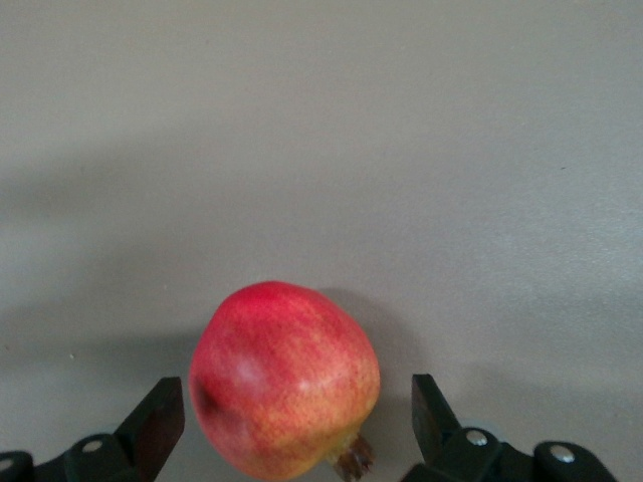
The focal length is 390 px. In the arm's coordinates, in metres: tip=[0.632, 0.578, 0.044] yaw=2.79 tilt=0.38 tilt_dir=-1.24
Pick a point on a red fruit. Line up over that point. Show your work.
Red fruit: at (285, 380)
Going straight down, the gripper lands at: (298, 384)
Gap right in the picture: about 0.005 m (measured in the arm's xy plane; from this camera angle, the point appears left of the landing spot)
Gap up in the picture: about 0.007 m
Picture right, in the arm's axes = (cos(yaw), sin(yaw)) = (cos(2.79), sin(2.79)) = (-0.939, 0.344)
Picture up, in the arm's axes = (-sin(yaw), cos(yaw)) = (-0.344, -0.939)
Move = gap right * picture right + gap up * picture up = 0.005 * (-0.939, 0.344) + 0.007 * (-0.344, -0.939) = (-0.007, -0.005) m
New position = tip + move = (0.632, 0.578) + (-0.007, -0.005) = (0.625, 0.573) m
Length of the move = sqrt((-0.007)^2 + (-0.005)^2) = 0.009 m
Lined up before moving (within 0.02 m)? 0.009 < 0.02, so yes
